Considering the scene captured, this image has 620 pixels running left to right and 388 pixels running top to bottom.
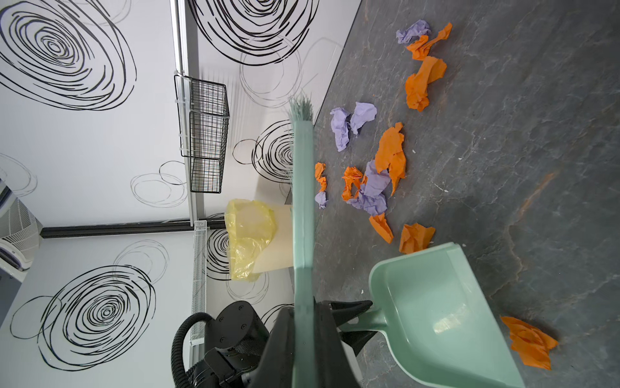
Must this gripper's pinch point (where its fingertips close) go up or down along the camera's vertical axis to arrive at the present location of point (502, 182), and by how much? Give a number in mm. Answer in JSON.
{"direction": "up", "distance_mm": 64}

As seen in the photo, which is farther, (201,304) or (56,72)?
(201,304)

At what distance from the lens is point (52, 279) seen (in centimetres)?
77.8

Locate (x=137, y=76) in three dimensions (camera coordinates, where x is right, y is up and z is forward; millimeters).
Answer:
(-435, 289, 570)

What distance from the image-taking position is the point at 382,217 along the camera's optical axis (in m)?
0.446

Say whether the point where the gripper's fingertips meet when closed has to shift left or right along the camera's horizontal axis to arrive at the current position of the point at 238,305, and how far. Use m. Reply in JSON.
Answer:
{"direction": "left", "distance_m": 0.087}

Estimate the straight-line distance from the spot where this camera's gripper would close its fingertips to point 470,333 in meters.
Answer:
0.253

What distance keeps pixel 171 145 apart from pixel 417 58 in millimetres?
746

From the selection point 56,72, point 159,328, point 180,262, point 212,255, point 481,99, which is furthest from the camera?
point 212,255

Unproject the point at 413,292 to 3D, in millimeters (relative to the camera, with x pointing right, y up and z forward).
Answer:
(146, -122, 286)

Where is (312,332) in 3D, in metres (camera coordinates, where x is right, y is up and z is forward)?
(0.003, -0.048, 0.080)

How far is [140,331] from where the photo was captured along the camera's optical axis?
0.768 meters

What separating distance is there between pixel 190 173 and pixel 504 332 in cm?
86.0

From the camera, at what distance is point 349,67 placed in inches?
22.81

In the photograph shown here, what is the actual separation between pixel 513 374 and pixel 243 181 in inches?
36.13

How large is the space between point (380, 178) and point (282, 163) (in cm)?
56.2

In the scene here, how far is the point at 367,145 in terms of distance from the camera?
0.510 metres

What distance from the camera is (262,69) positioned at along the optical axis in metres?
0.642

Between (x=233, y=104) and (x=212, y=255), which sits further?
(x=212, y=255)

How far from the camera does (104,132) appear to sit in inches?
25.65

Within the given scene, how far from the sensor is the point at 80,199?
2.623ft

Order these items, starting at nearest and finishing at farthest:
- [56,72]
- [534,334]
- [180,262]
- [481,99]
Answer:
[534,334] < [481,99] < [56,72] < [180,262]

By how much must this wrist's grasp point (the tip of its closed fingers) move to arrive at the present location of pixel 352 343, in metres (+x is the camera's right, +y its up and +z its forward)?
(0.069, -0.142, 0.203)

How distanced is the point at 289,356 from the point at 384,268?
266 mm

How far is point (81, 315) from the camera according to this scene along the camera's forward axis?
74.5 centimetres

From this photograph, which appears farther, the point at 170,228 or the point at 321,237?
the point at 170,228

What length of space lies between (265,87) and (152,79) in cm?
30.5
